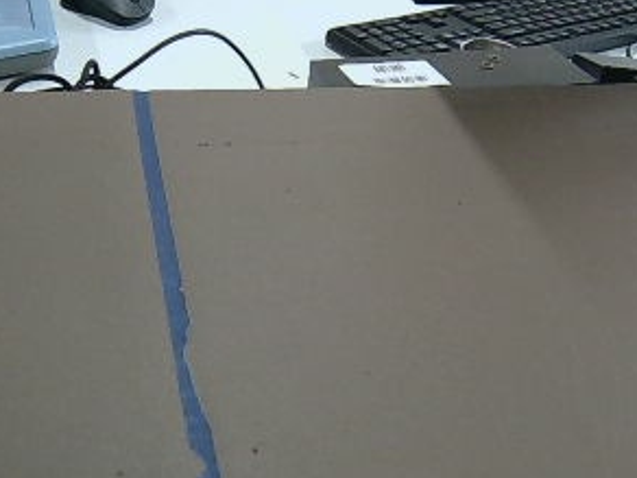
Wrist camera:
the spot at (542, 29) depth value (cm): 107.1
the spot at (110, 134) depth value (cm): 62.2
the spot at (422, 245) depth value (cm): 55.1
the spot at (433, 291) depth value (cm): 51.3
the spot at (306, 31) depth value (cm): 106.5
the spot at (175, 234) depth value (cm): 53.6
